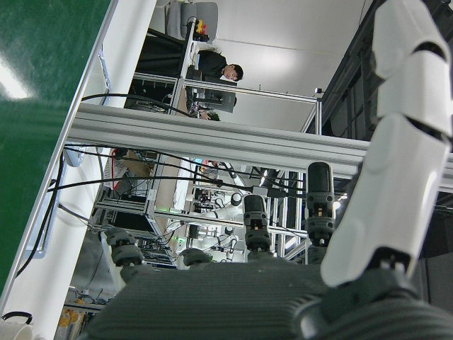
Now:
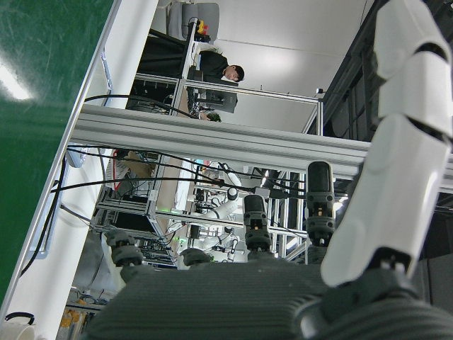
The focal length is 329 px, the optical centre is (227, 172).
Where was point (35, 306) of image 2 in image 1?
[33, 305]
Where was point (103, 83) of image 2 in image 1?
[101, 82]
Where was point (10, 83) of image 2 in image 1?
[9, 82]
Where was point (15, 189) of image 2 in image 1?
[12, 187]
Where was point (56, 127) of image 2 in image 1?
[54, 126]
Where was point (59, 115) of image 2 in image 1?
[57, 114]
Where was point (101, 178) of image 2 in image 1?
[99, 178]
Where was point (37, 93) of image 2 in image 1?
[34, 93]
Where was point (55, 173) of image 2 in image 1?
[52, 172]
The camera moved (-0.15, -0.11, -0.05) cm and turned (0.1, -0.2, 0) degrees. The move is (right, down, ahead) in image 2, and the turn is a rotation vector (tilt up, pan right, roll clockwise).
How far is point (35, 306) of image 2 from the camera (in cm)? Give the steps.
In image 1: (33, 305)
Lens distortion: small
With the camera's turn undone = (33, 305) rotated by (-0.1, 0.2, 0) degrees = (34, 305)
Disparity in x = 34 - 35 = -1 px, too small to triangulate
Estimated depth ≈ 89.4 cm
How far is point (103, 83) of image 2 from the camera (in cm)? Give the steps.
In image 1: (101, 82)
Lens distortion: small
With the camera's turn undone = (101, 82) rotated by (-0.1, 0.2, 0) degrees = (102, 83)
Disparity in x = 102 - 103 = -1 px, too small to triangulate
Estimated depth ≈ 92.8 cm
